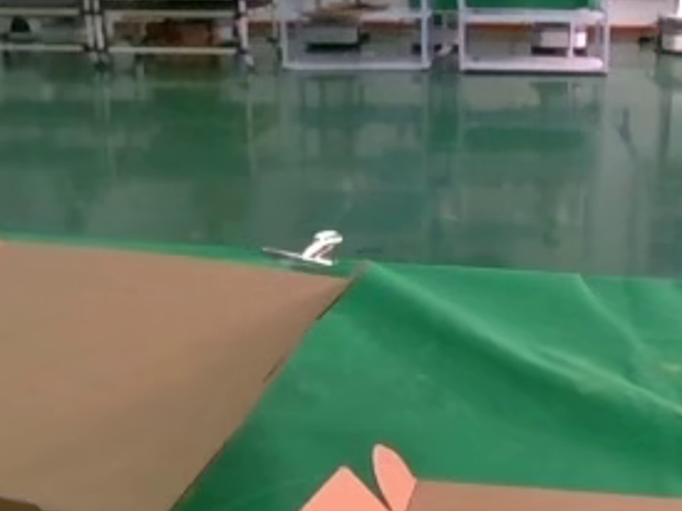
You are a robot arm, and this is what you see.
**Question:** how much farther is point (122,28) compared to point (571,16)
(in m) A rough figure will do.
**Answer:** I'd say 1.0 meters.

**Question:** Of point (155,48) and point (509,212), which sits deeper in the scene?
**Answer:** That would be point (155,48).

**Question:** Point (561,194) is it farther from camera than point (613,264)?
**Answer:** Yes

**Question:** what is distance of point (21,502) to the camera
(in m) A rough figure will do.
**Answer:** Depth: 0.4 meters.

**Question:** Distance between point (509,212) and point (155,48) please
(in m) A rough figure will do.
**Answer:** It's about 3.2 meters.

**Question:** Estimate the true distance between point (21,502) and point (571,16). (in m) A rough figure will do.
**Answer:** Around 4.7 meters.

